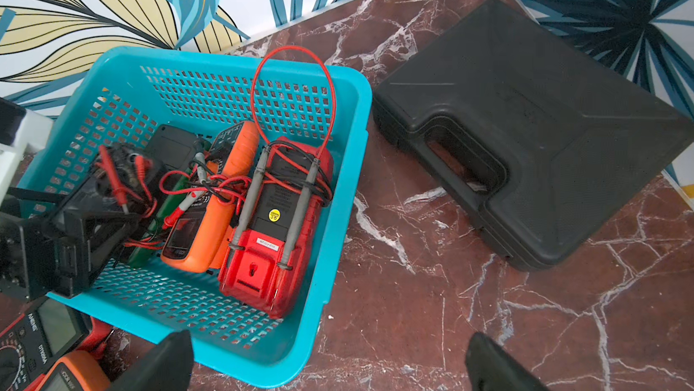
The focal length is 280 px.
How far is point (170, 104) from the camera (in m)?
0.41
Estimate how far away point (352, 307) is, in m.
0.31
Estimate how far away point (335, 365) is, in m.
0.29
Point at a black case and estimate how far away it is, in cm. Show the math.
Position in the image: (560, 134)
Endpoints: (451, 195), (592, 59)
Span in the image = √((592 − 451)² + (195 − 59)²) = 196 px
Actual span ≈ 18.7 cm
Depth = focal length × actual span ÷ span in the image = 280 × 18.7 ÷ 196 = 26.7 cm
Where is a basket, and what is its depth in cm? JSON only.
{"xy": [143, 88], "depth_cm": 38.9}
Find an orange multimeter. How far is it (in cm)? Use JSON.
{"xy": [194, 250], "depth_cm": 28.0}
